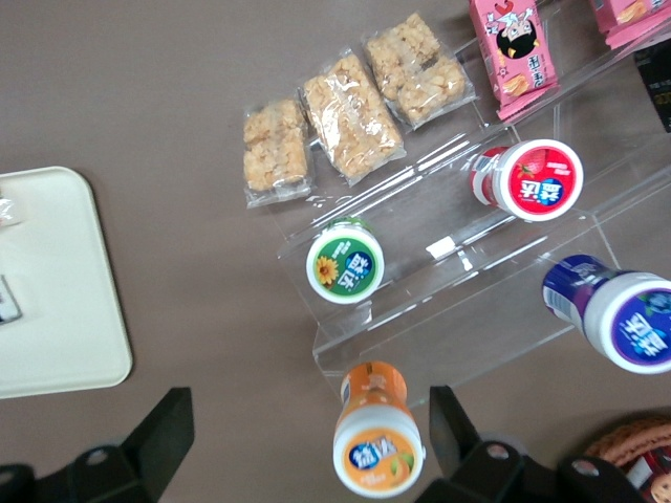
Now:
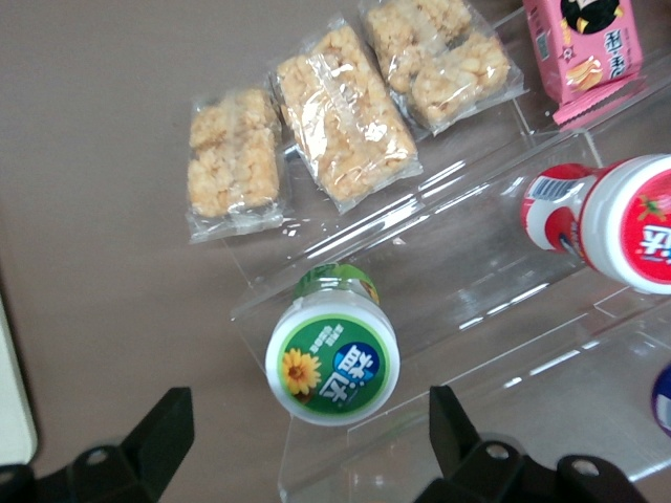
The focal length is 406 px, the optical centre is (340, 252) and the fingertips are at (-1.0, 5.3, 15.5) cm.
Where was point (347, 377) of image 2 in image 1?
[353, 273]
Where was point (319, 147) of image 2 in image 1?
[334, 140]
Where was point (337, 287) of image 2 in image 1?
[348, 225]
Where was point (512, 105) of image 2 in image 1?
[472, 106]
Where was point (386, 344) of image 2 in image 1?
[375, 253]
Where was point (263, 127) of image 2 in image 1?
[295, 127]
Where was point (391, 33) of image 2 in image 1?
[383, 58]
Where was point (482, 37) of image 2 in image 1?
[446, 60]
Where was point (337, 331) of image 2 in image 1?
[347, 245]
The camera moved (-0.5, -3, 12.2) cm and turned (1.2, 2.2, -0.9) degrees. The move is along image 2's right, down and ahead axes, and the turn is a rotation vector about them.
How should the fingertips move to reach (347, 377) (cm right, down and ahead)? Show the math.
Match in image 1: (353, 273)
Lens distortion: small
Corrected for the turn = (353, 273) rotated by (-1.2, -2.2, 0.9) degrees = (337, 282)
Shift in y = 282 − 377 = -95 px
Pixels from centre = 282 − 252 = 30 px
Depth = (focal length × move down − pixels from centre × move ahead) ÷ shift = (406 × (-3) − 30 × 12.2) ÷ (-95) = (-1218 − 366) ÷ (-95) = -1584 ÷ (-95) = 16.7 cm
Right of the camera = (x − centre x) × depth ÷ focal length = (347 − 340) × 16.7 ÷ 406 = 0.3 cm
Down from the camera = (y − centre y) × depth ÷ focal length = (377 − 252) × 16.7 ÷ 406 = 5.1 cm
From the fingertips = (right, down, depth) − fingertips = (0.3, 5.1, 16.7) − (-1.0, 5.3, 15.5) = (1.3, -0.2, 1.2) cm
If I closed now, would that point be between the fingertips? maybe
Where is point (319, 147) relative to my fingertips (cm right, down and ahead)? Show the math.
Match in image 1: (334, 140)
Lens distortion: small
Corrected for the turn = (334, 140) rotated by (-1.2, -2.2, 0.9) degrees = (320, 149)
Shift in y = 149 − 147 = 2 px, too small to triangulate
Estimated depth ≈ 27.9 cm
Right of the camera = (x − centre x) × depth ÷ focal length = (319 − 340) × 27.9 ÷ 406 = -1.4 cm
Down from the camera = (y − centre y) × depth ÷ focal length = (147 − 252) × 27.9 ÷ 406 = -7.2 cm
From the fingertips = (right, down, depth) − fingertips = (-1.4, -7.2, 27.9) − (-1.0, 5.3, 15.5) = (-0.4, -12.5, 12.4) cm
If I closed now, would that point be between the fingertips? no
